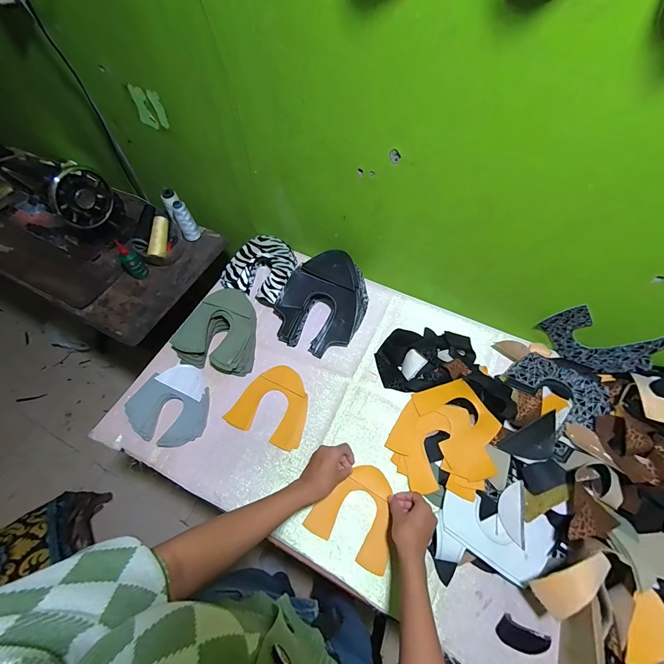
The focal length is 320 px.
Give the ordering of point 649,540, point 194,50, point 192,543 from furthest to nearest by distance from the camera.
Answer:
1. point 194,50
2. point 649,540
3. point 192,543

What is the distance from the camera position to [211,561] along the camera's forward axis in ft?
1.24

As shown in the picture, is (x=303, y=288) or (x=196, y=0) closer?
(x=196, y=0)

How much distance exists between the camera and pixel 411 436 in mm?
648

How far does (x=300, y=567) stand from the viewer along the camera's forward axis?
3.771ft

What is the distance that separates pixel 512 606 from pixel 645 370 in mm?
500

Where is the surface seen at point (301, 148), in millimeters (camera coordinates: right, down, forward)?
(-59, -359, 631)

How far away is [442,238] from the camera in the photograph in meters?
0.68

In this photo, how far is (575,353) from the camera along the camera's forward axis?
0.70m

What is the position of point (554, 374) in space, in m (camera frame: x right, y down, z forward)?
(0.468, 0.090, 0.681)

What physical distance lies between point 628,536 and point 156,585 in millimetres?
662

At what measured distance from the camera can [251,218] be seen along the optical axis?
2.860 ft

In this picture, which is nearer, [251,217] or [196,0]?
[196,0]

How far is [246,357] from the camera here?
71.6 cm

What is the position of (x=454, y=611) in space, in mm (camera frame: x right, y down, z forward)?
(199, 454, 524)

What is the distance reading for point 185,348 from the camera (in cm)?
71.4

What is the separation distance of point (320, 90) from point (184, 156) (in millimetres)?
495

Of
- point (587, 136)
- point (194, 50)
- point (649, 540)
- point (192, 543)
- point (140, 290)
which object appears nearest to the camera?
point (192, 543)

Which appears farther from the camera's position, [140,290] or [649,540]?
[140,290]

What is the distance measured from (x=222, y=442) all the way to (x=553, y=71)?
30.61 inches

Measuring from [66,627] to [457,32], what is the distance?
2.189 ft

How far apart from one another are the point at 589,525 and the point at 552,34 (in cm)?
66.3

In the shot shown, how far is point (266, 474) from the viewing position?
0.62 meters
